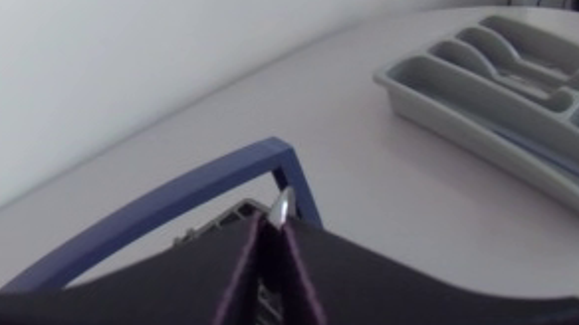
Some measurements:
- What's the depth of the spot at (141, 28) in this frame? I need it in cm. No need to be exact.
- 64 centimetres
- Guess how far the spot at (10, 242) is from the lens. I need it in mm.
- 520 millimetres
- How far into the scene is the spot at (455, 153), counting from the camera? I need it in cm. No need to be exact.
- 51 centimetres
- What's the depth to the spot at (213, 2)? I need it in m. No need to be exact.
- 0.69 metres
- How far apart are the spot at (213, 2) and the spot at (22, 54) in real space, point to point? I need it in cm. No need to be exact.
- 31 centimetres
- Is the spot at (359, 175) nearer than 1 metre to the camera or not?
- yes
